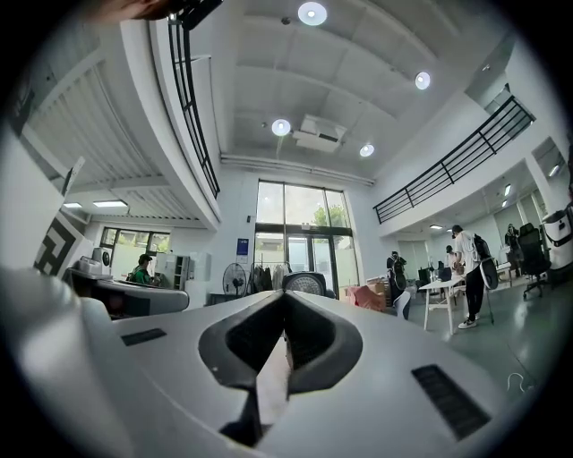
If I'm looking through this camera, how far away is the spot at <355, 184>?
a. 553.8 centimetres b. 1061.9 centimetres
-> a
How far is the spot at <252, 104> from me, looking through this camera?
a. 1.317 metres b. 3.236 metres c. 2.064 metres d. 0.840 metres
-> b
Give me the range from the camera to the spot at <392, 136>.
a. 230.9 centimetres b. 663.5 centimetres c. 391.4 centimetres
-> c
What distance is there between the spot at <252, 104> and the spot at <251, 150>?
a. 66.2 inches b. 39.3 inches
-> a
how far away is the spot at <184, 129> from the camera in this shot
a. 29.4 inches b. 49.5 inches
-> b
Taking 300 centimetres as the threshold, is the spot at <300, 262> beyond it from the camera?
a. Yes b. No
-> a
